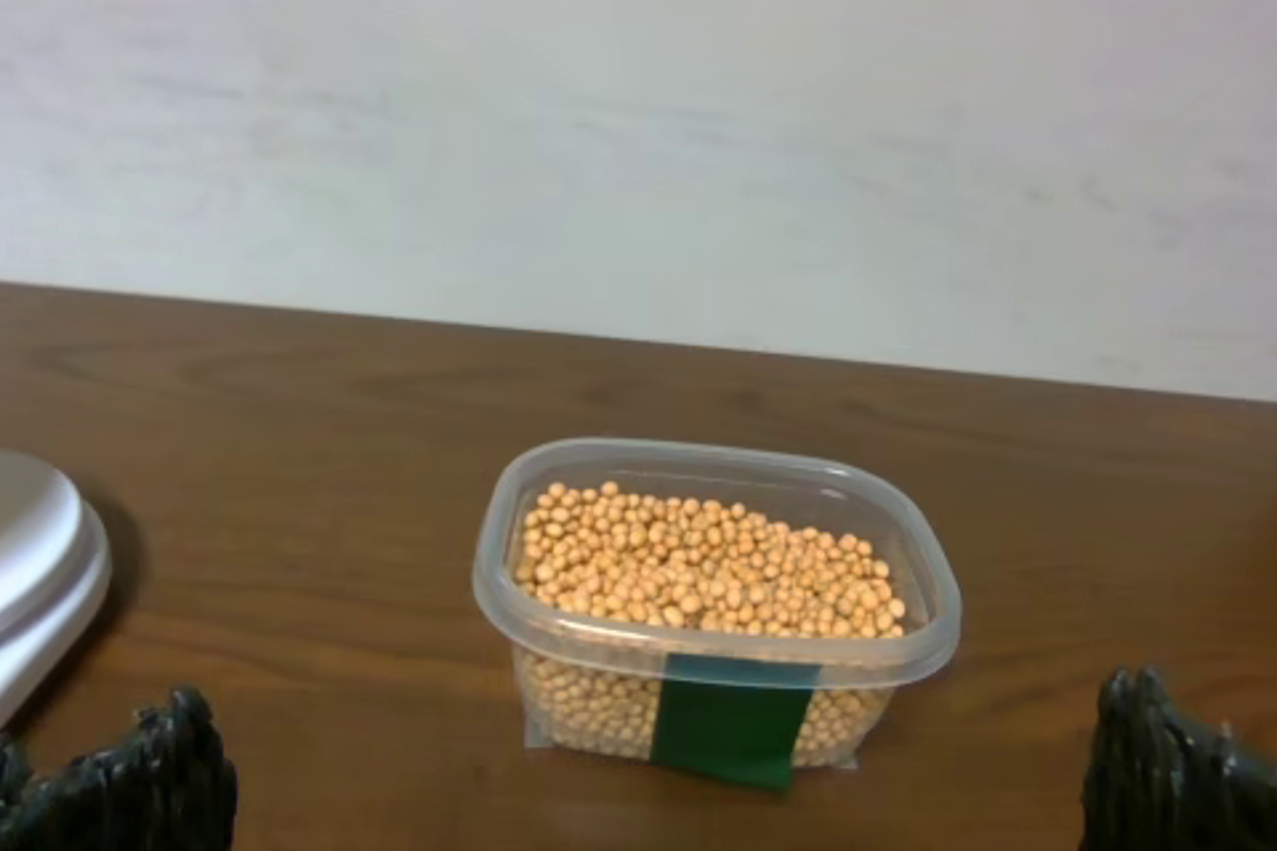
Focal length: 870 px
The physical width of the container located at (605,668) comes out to 0.151 m.
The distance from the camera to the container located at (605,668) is 0.259 m.
